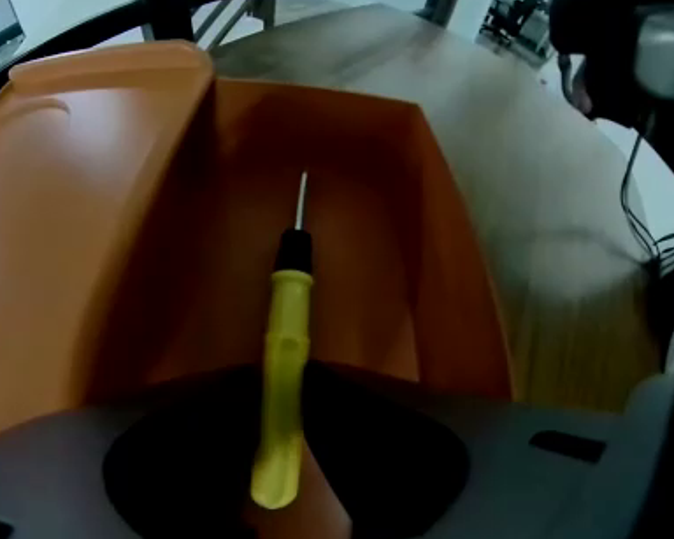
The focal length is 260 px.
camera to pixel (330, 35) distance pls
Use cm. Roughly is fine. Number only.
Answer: 27
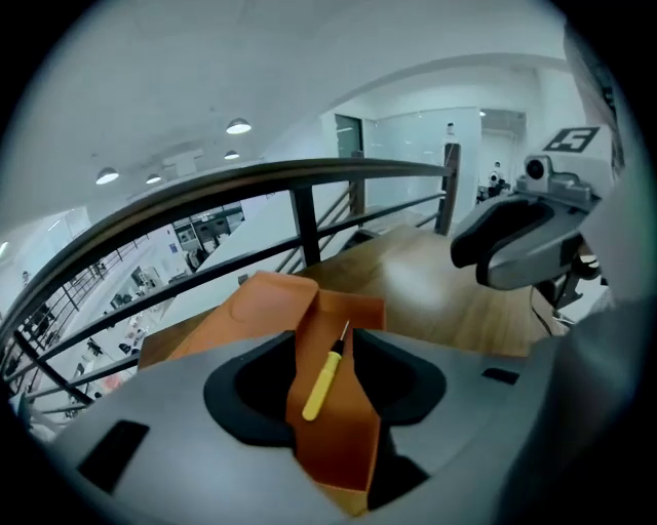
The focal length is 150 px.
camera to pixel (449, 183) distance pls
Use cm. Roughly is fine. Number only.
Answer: 107
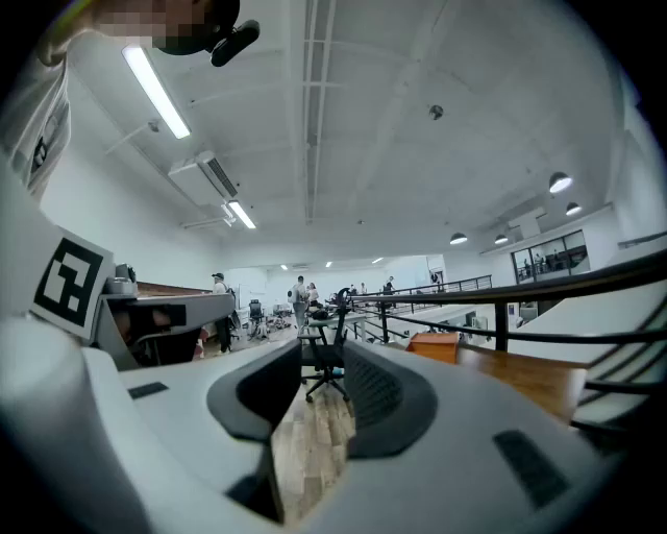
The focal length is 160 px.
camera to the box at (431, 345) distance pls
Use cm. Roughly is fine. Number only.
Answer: 65
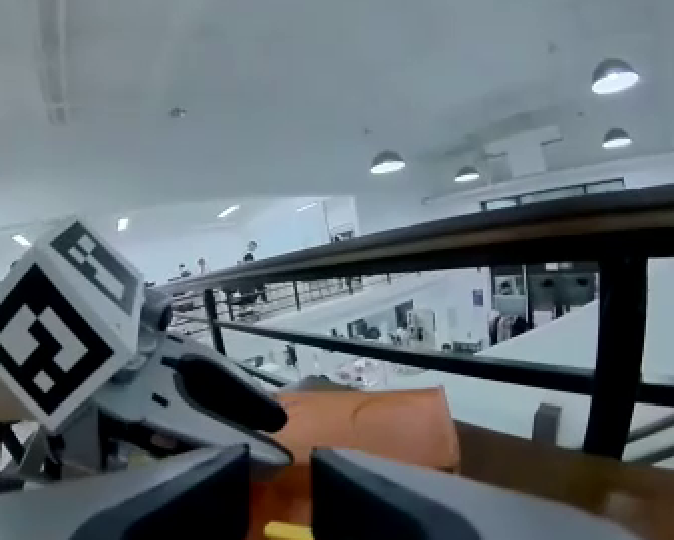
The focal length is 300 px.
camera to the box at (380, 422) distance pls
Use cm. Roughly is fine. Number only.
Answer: 31
